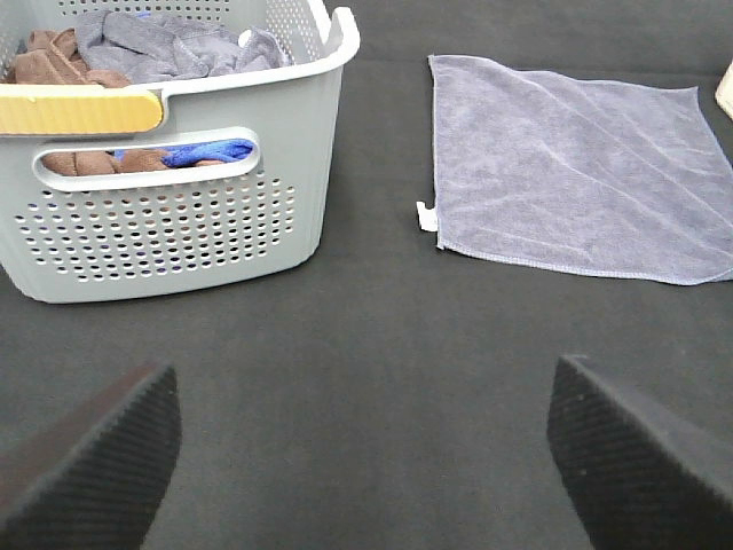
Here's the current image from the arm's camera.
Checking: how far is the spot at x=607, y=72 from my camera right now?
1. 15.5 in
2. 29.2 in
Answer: 2
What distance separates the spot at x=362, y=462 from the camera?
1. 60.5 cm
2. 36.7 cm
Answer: 2
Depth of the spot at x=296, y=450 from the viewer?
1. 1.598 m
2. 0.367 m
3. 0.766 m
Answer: 2
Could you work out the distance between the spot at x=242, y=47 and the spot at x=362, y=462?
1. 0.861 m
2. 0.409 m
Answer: 2
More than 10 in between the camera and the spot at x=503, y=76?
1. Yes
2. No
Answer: 1
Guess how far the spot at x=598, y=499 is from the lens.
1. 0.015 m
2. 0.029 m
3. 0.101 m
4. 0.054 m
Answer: 3
